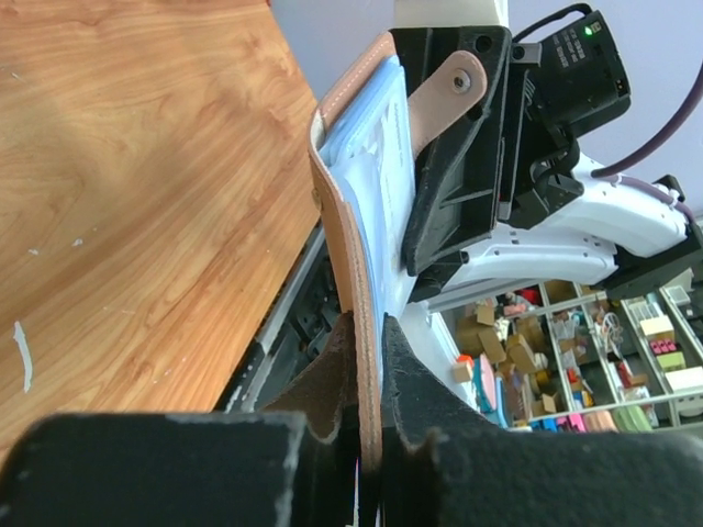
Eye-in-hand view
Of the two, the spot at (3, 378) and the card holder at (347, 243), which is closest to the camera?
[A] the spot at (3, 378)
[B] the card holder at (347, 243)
[B] the card holder at (347, 243)

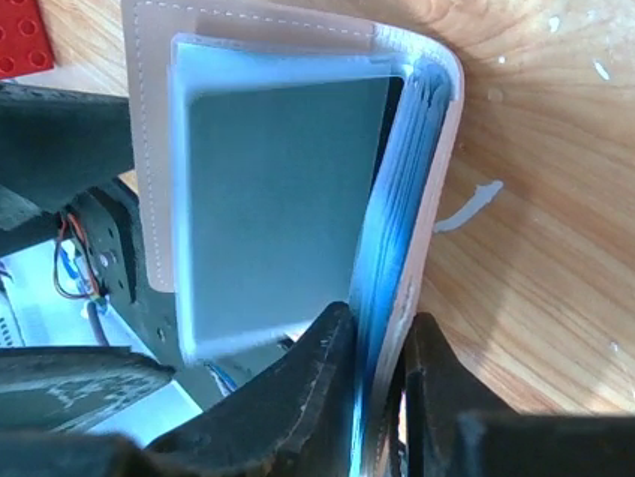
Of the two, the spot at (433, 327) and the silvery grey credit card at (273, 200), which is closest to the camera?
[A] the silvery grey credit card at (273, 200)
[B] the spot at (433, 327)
[B] the spot at (433, 327)

